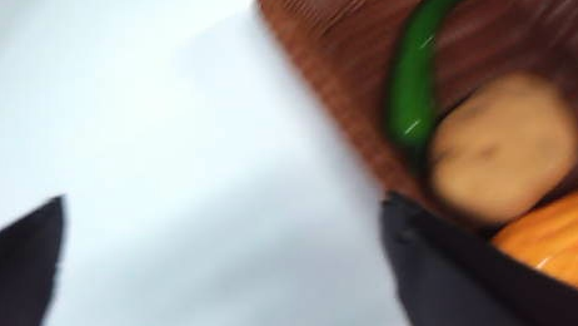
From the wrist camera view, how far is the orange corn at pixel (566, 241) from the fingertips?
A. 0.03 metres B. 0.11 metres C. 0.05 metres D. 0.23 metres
D
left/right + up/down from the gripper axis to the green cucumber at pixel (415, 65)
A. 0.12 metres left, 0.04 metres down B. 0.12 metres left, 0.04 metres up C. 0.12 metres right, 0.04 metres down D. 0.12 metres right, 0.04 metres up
C
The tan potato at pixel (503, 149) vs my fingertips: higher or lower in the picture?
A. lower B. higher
B
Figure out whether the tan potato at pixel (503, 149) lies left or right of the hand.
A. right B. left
A
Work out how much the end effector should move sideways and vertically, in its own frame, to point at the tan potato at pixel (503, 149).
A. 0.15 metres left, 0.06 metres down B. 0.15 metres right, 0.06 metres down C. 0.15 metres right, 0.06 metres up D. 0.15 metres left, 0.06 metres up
B
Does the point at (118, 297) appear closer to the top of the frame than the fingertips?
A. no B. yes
A
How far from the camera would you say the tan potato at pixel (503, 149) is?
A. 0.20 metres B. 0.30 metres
B
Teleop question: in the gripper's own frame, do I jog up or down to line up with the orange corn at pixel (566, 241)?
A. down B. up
A
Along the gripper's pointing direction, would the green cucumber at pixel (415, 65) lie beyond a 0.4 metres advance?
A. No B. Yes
A
